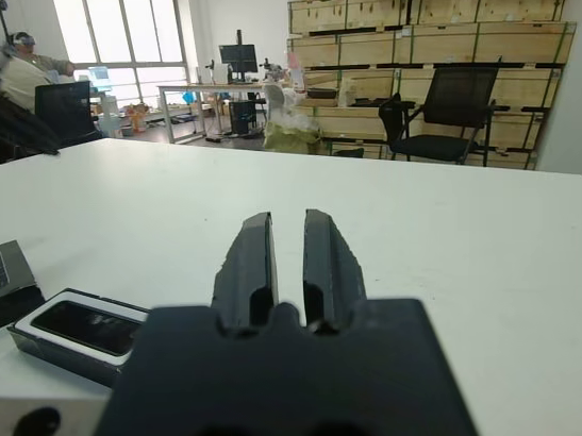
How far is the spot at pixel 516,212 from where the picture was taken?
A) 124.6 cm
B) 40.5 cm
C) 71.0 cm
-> B
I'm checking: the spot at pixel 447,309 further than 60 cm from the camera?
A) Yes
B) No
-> B
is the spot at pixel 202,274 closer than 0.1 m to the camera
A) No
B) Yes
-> A
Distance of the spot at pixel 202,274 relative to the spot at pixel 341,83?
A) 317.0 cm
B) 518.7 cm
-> A
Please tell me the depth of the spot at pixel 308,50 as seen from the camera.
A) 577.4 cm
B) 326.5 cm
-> B
